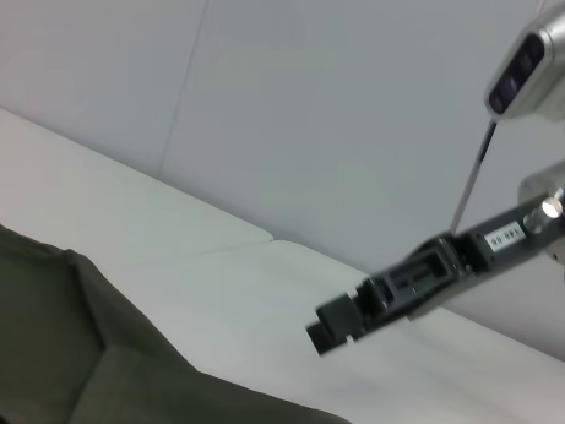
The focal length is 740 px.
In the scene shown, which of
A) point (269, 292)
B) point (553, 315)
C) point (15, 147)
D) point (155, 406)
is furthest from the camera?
point (15, 147)

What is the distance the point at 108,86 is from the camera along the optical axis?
1.02m

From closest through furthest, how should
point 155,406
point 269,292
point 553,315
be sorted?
point 155,406
point 269,292
point 553,315

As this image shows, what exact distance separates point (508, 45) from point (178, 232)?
0.39m

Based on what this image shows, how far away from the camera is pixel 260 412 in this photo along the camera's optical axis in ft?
1.37

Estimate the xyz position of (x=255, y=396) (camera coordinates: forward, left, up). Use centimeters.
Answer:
(43.5, 1.6, -10.7)

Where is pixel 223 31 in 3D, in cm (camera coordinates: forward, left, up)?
(93.7, 7.4, 22.9)

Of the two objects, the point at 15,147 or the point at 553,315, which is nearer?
the point at 553,315

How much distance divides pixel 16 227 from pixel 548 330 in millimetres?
536

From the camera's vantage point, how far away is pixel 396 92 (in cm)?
84.2

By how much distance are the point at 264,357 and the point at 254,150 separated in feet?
1.41

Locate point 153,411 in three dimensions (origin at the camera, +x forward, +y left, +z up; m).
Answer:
(0.398, 0.068, -0.106)

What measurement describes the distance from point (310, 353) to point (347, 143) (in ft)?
1.16

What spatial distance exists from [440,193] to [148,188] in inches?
14.03

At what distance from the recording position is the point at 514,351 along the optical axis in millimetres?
756

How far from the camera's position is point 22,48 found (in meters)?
1.08

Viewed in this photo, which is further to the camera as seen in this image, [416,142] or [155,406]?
[416,142]

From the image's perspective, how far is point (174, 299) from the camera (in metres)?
0.60

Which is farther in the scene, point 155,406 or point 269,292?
point 269,292

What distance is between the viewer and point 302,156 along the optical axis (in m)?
0.90

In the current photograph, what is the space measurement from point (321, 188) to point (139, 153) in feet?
0.90

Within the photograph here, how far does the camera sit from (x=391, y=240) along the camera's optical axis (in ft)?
2.82

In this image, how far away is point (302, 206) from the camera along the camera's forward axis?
0.91 metres
